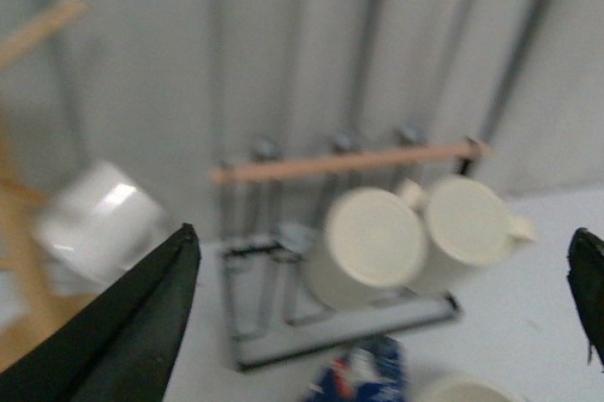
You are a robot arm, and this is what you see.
Q1. If this photo were printed on thin paper and viewed through the back against a light, would the wooden mug tree appear to the left or right of the cup?
A1. right

Q2. Which of the cup or the wooden mug tree would come nearer the other if slid leftward in the camera's view?
A2. the cup

